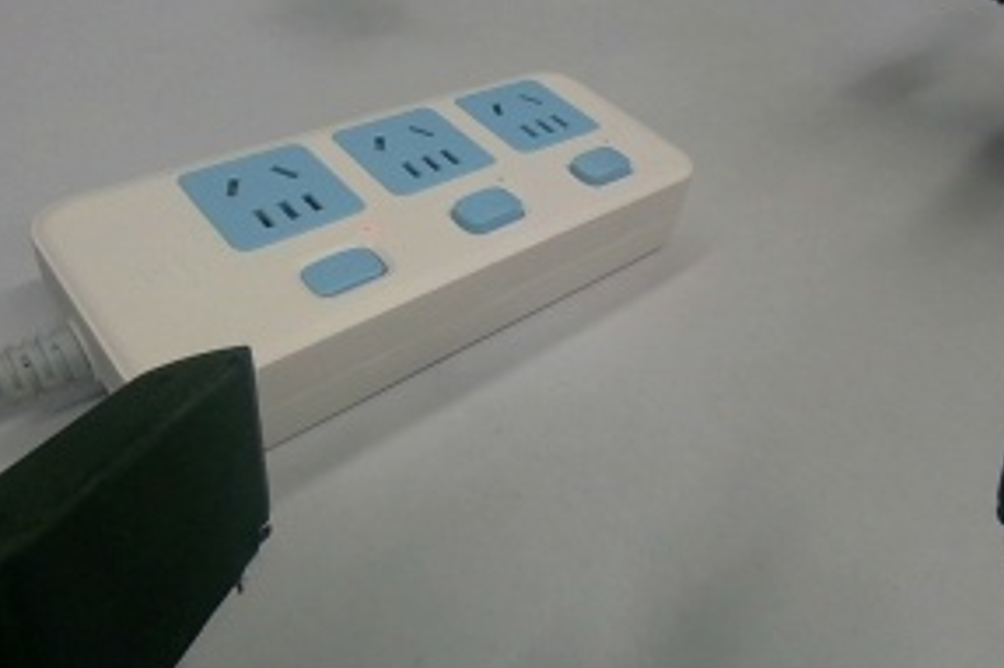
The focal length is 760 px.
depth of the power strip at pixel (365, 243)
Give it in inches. Depth: 7.1 in.
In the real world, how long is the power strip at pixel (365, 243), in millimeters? 159 mm end to end.
